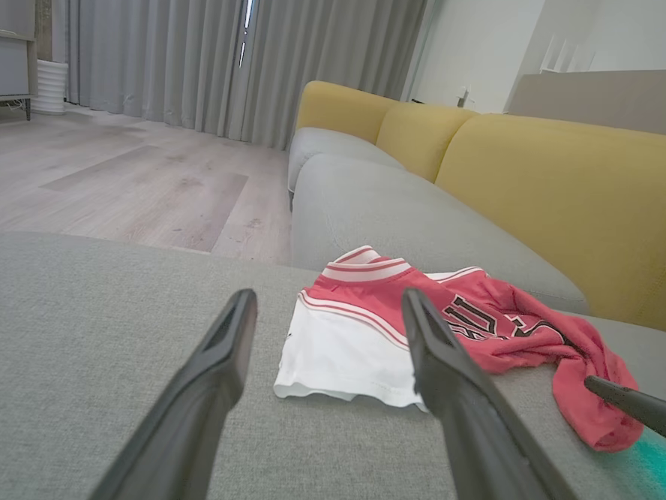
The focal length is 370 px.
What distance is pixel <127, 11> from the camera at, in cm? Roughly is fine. 303 cm.
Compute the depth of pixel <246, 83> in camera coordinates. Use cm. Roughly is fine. 334 cm.
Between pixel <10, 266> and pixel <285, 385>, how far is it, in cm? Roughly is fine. 27 cm.
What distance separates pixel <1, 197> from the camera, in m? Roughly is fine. 1.22 m.
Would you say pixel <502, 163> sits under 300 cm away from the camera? Yes.
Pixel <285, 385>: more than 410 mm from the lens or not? No.
